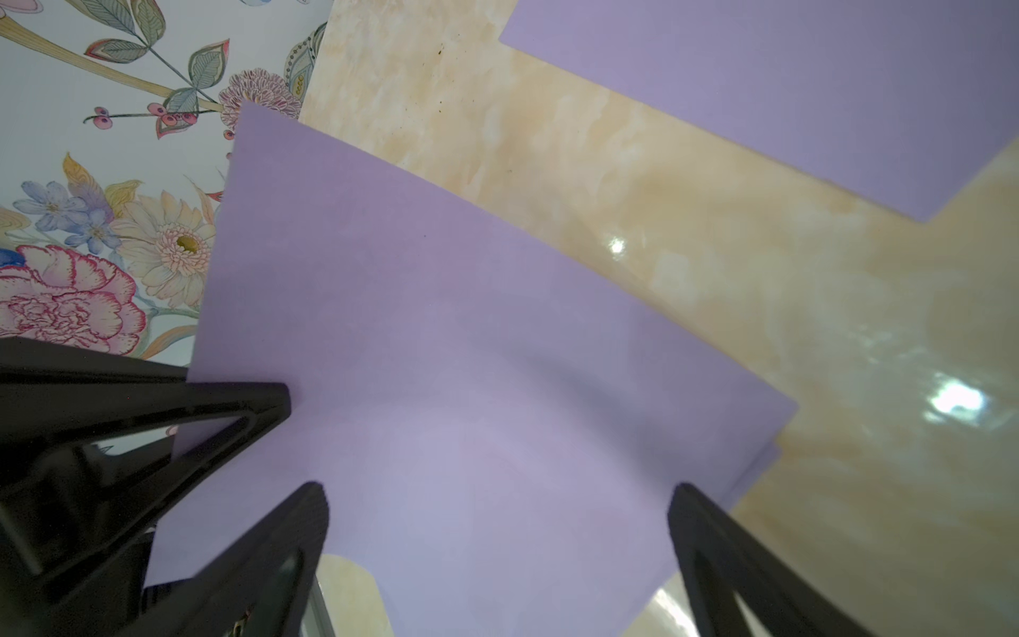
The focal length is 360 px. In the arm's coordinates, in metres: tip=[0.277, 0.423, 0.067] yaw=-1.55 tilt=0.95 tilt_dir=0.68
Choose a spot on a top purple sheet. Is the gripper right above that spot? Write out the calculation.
Top purple sheet: pixel (872, 91)
Going straight down, the gripper lands at: (592, 478)
Error right in the image ≈ 0.092 m
Error up in the image ≈ 0.106 m
Image right, in the arm's axes = (cos(yaw), sin(yaw)) = (cos(-1.55), sin(-1.55)) = (0.021, -1.000)
Image up, in the arm's axes = (-sin(yaw), cos(yaw)) = (1.000, 0.021)
Move = error right × image right + error up × image up = 0.092 × (0.021, -1.000) + 0.106 × (1.000, 0.021) = (0.108, -0.090) m
Target = tip + move = (0.277, 0.423) + (0.108, -0.090) = (0.385, 0.333) m
Length of the move = √(0.108² + (-0.090)²) = 0.141 m
Lined up (within 0.02 m)? 0.141 ≥ 0.02, so no
